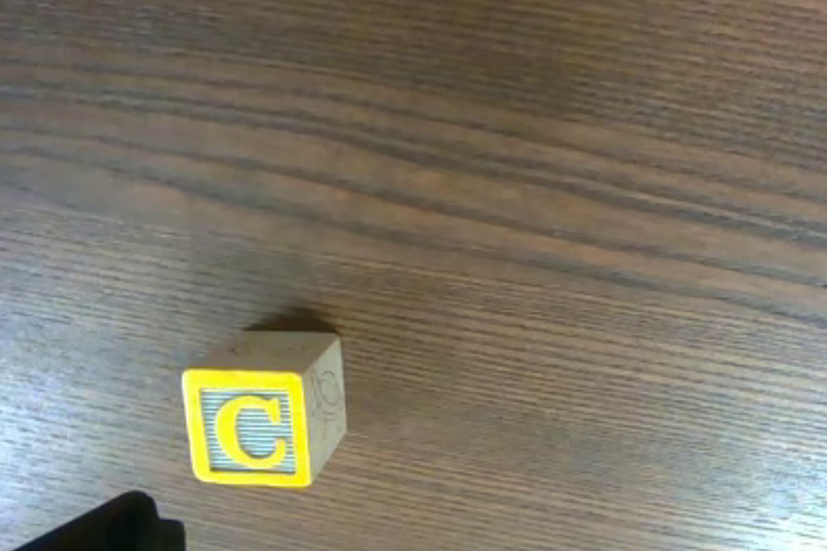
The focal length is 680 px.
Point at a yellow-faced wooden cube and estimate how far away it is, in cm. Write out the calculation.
Pixel: (262, 392)
Opposite edges: (264, 334), (264, 485)
Span in the image = 485 - 334 = 151 px
Actual span: about 3.8 cm
Depth = focal length * actual span / span in the image = 680 * 3.8 / 151 = 17.1 cm
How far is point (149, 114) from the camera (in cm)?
17.3
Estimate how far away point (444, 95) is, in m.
0.166
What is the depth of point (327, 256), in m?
0.179
